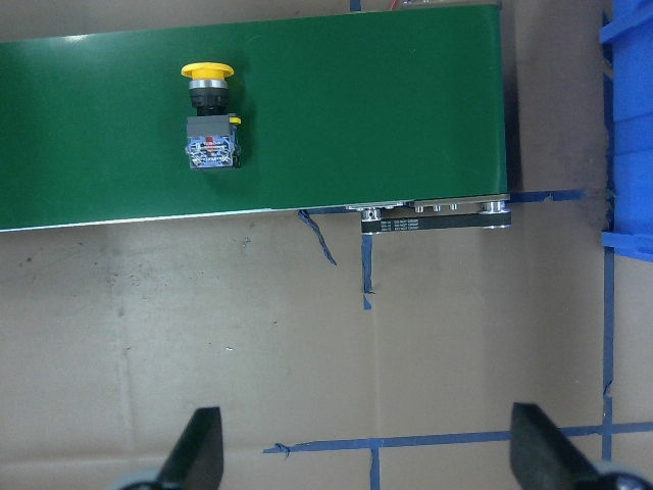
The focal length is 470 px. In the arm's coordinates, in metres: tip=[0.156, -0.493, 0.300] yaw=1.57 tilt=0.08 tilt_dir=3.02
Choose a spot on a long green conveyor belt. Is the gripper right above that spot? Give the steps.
Long green conveyor belt: at (363, 107)
Going straight down, the gripper lands at: (339, 295)
Gap right in the image ~ 0.021 m
Gap up in the image ~ 0.162 m
Image right, in the arm's axes = (cos(yaw), sin(yaw)) = (cos(1.57), sin(1.57)) = (0.001, 1.000)
Image up, in the arm's axes = (-sin(yaw), cos(yaw)) = (-1.000, 0.001)
Move = gap right * image right + gap up * image up = 0.021 * (0.001, 1.000) + 0.162 * (-1.000, 0.001) = (-0.162, 0.021) m
New position = tip + move = (0.156, -0.493) + (-0.162, 0.021) = (-0.006, -0.472) m
Distance to move = sqrt((-0.162)**2 + 0.021**2) = 0.163 m
Lined up (within 0.02 m)? 0.163 >= 0.02, so no
